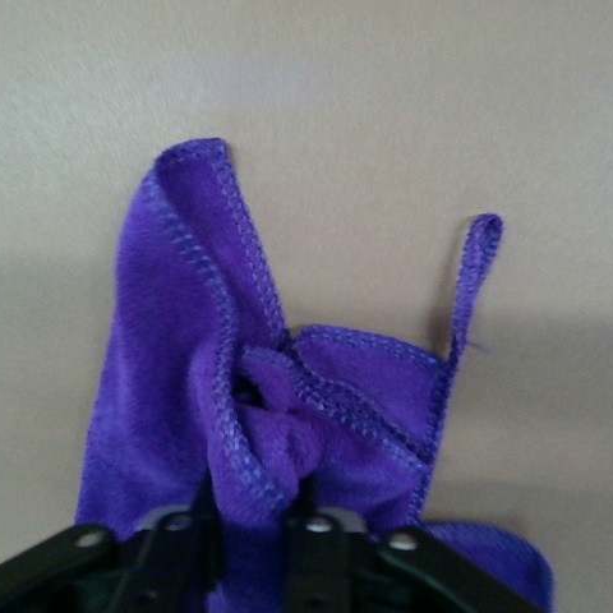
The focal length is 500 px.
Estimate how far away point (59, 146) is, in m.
0.158
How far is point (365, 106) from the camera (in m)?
0.149
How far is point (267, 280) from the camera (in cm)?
14.9
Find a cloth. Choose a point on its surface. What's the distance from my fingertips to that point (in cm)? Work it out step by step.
Where the fingertips would meet: pixel (263, 488), depth ≈ 16.4 cm
Cloth: pixel (208, 386), depth ≈ 12.7 cm
Forward = object depth - fingertip depth = 12.7 - 16.4 = -3.7 cm
Right of the fingertips ≈ -1.2 cm
Down from the fingertips ≈ -4.0 cm
Total distance = sqrt(forward^2 + right^2 + down^2) = sqrt((-3.7)^2 + (-1.2)^2 + (-4.0)^2) = 5.6 cm
